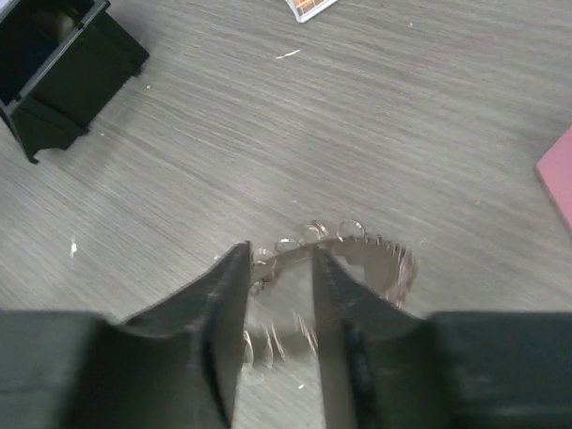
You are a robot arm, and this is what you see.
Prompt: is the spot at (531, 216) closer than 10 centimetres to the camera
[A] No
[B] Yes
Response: A

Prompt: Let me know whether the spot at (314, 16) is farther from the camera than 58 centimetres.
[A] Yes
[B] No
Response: B

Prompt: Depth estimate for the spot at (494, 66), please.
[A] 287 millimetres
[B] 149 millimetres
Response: A

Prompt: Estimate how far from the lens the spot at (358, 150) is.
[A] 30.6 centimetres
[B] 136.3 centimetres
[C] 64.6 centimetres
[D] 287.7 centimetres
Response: A

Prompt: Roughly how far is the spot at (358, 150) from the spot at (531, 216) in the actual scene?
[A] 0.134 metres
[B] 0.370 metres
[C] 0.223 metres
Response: A

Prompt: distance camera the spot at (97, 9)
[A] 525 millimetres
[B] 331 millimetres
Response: B

